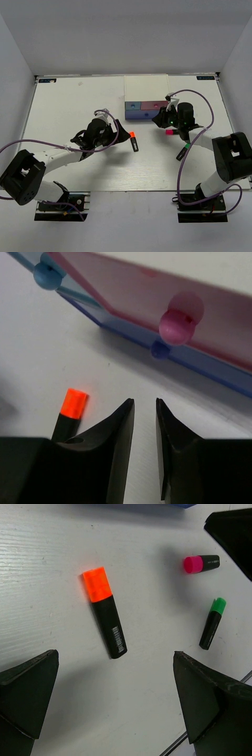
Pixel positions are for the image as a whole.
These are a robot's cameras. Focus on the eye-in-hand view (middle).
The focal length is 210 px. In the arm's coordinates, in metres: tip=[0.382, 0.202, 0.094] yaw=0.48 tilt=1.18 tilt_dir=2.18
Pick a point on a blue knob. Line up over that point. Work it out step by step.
Blue knob: at (47, 277)
Spot straight below the gripper: (169, 415)
Error right in the image ≈ -0.059 m
Error up in the image ≈ 0.086 m
Image right, in the arm's axes = (cos(yaw), sin(yaw)) = (cos(0.48), sin(0.48)) = (0.887, 0.462)
Image up, in the arm's axes = (-sin(yaw), cos(yaw)) = (-0.462, 0.887)
Move = error right · image right + error up · image up = -0.059 · (0.887, 0.462) + 0.086 · (-0.462, 0.887) = (-0.092, 0.049) m
New position = tip + move = (0.382, 0.202) + (-0.092, 0.049) = (0.290, 0.251) m
Length of the move = √((-0.092)² + 0.049²) = 0.104 m
Lined up already (within 0.02 m)? 0.104 ≥ 0.02, so no
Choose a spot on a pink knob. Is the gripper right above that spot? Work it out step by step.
Pink knob: at (177, 326)
Spot straight below the gripper: (169, 415)
Error right in the image ≈ 0.034 m
Error up in the image ≈ 0.029 m
Image right, in the arm's axes = (cos(yaw), sin(yaw)) = (cos(0.48), sin(0.48)) = (0.887, 0.462)
Image up, in the arm's axes = (-sin(yaw), cos(yaw)) = (-0.462, 0.887)
Move = error right · image right + error up · image up = 0.034 · (0.887, 0.462) + 0.029 · (-0.462, 0.887) = (0.017, 0.041) m
New position = tip + move = (0.382, 0.202) + (0.017, 0.041) = (0.399, 0.243) m
Length of the move = √(0.017² + 0.041²) = 0.044 m
Lined up (within 0.02 m)? 0.044 ≥ 0.02, so no
